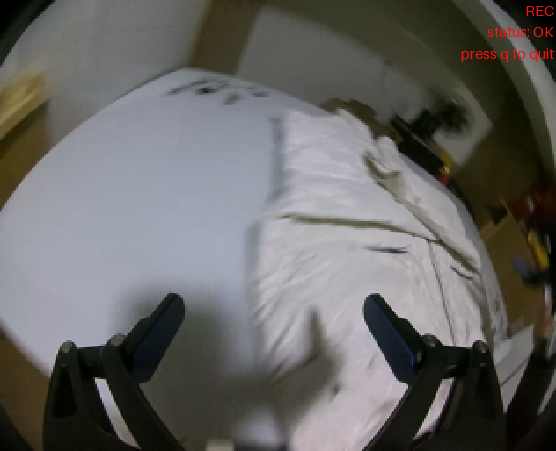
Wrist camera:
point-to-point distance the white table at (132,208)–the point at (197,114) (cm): 25.2
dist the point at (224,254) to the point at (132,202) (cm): 12.1
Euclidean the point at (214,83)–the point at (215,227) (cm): 50.5
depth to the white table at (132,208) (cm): 19.2
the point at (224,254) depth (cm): 20.6
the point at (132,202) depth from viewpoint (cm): 19.5
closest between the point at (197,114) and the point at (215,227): point at (215,227)
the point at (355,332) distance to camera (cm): 20.6
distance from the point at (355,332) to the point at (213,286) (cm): 15.9
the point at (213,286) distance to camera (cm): 18.3
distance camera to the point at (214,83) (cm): 48.0
